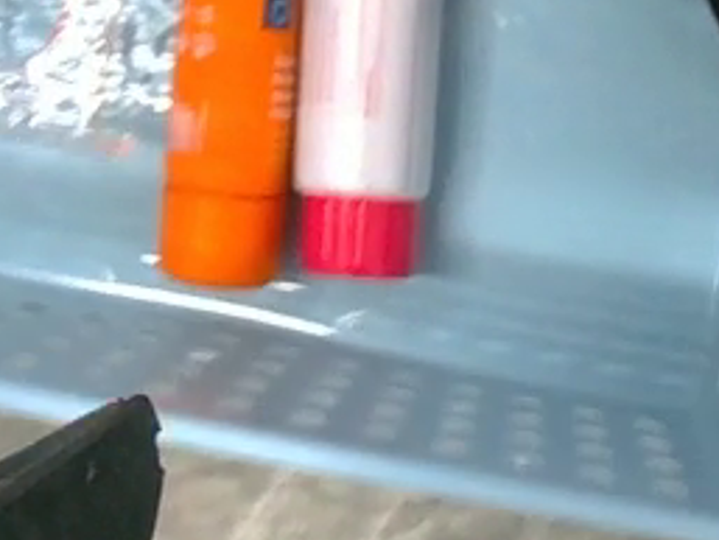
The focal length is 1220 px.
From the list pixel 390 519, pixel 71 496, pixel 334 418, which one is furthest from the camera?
pixel 390 519

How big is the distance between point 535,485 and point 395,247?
7.3 centimetres

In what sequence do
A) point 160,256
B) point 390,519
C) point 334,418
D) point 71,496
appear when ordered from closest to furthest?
point 71,496
point 334,418
point 160,256
point 390,519

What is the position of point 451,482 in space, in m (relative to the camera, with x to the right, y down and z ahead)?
(0.018, 0.041, 0.232)

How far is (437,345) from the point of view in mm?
311

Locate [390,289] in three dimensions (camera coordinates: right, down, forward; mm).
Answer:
(9, 5, 311)

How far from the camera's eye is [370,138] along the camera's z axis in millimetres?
276

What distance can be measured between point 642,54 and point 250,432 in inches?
5.47

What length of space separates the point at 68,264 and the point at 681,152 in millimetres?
158

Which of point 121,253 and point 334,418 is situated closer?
point 334,418

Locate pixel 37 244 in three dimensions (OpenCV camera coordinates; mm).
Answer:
(-81, -6, 322)

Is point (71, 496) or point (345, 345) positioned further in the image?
point (345, 345)

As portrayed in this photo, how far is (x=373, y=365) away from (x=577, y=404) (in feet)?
0.167

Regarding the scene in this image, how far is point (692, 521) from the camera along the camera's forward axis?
0.745ft

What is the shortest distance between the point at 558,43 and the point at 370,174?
0.063 meters

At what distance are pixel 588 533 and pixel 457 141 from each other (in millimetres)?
107

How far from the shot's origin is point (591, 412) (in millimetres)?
289

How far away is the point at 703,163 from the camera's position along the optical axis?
0.298 meters

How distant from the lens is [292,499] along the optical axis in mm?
322

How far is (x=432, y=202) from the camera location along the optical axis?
308mm

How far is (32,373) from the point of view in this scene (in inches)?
9.79

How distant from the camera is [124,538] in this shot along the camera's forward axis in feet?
0.466
